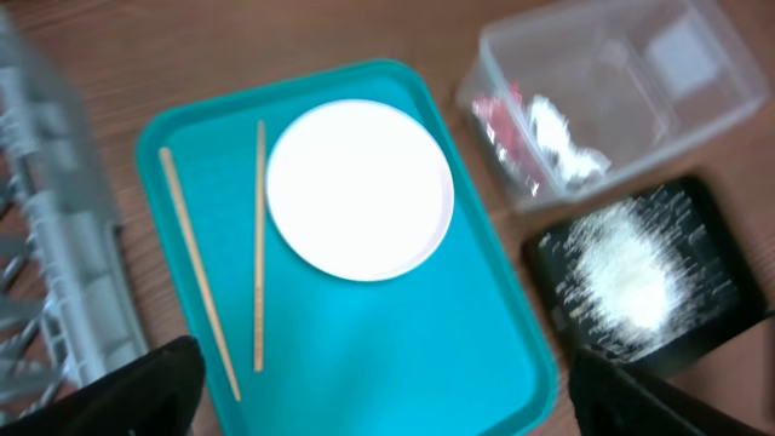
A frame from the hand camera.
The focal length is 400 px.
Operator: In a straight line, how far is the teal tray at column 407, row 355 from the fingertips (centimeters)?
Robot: The teal tray at column 407, row 355 is located 30 cm from the end effector's fingertips.
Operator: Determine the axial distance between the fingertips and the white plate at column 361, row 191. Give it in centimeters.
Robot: The gripper's remaining advance to be level with the white plate at column 361, row 191 is 30 cm.
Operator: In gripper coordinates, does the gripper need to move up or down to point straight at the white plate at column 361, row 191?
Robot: To aim directly at the white plate at column 361, row 191, the end effector must shift, in its own frame, down.
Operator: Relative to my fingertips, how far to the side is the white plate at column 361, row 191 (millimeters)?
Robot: The left-right offset of the white plate at column 361, row 191 with respect to the end effector is 28 mm left.
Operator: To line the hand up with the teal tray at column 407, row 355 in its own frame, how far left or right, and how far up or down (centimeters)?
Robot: In the tool frame, pointing the fingers straight at the teal tray at column 407, row 355 calls for a shift of 2 cm right and 21 cm down.
